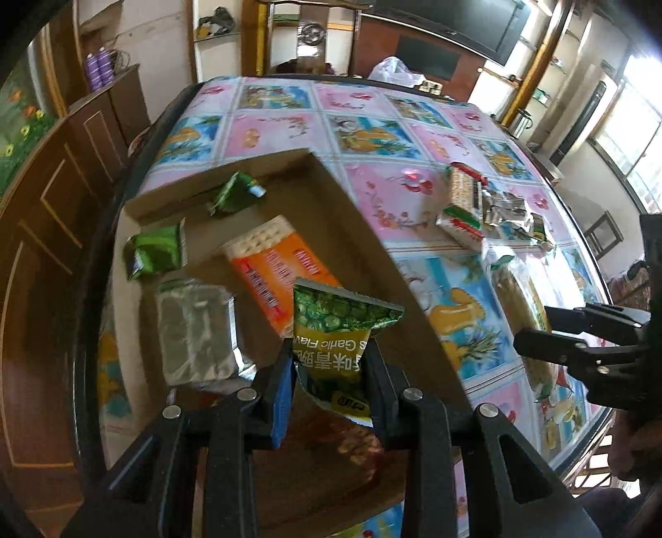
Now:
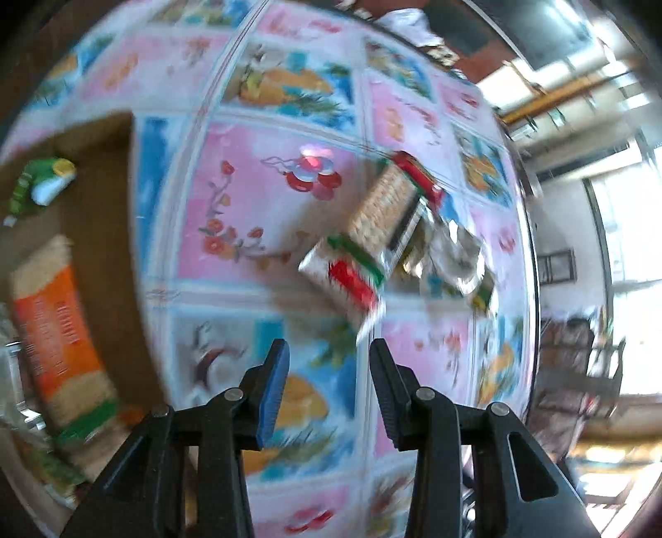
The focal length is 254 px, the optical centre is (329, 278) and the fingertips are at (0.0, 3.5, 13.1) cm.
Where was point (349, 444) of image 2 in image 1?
[505, 339]
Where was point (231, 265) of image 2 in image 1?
[399, 231]
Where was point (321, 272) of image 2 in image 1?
[449, 224]
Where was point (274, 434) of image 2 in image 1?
[459, 333]
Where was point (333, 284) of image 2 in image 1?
[458, 229]
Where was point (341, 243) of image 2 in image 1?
[451, 210]
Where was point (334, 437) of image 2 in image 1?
[495, 334]
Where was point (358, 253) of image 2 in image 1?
[462, 213]
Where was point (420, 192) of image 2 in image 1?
[476, 180]
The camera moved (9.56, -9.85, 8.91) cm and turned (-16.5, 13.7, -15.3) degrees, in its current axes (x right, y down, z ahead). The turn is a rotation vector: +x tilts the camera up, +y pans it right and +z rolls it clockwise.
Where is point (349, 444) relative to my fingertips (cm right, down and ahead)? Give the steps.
In image 1: (505, 339)
Lens distortion: noticeable, but triangulation still works here
Without the rotation = (505, 339) rotated by (16.5, -13.7, 15.3) degrees = (412, 293)
Parallax in y = 293 - 444 = -151 px
Pixels from centre = 293 - 278 = 15 px
Depth = (focal length * move down - pixels from centre * move ahead) / parallax = (254 * (-9.85) - 15 * 8.91) / (-151) = (-2501.9 - 133.65) / (-151) = -2635.55 / (-151) = 17.5 cm
Right of the camera: about 1.6 cm
Down from the camera: about 13.5 cm
From the fingertips = (right, down, depth) - fingertips = (1.6, 13.5, 17.5) - (0.0, 3.5, 13.1) = (1.6, 10.0, 4.4) cm
Between the fingers? no
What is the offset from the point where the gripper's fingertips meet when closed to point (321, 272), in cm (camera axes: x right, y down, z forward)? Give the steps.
In image 1: (449, 224)
Lens distortion: small
Without the rotation = (449, 224) rotated by (16.5, -13.7, 15.3) degrees = (408, 177)
Parallax in y = 177 - 272 = -95 px
Pixels from centre = 177 - 278 = -101 px
Depth = (focal length * move down - pixels from centre * move ahead) / parallax = (254 * (-9.85) - (-101) * 8.91) / (-95) = (-2501.9 - (-899.91)) / (-95) = -1601.99 / (-95) = 16.9 cm
Right of the camera = (x - centre x) * depth / focal length = (321 - 329) * 16.9 / 254 = -0.5 cm
Down from the camera = (y - centre y) * depth / focal length = (272 - 278) * 16.9 / 254 = -0.4 cm
From the fingertips = (right, down, depth) - fingertips = (-0.5, -0.4, 16.9) - (0.0, 3.5, 13.1) = (-0.5, -3.9, 3.8) cm
Between the fingers? no
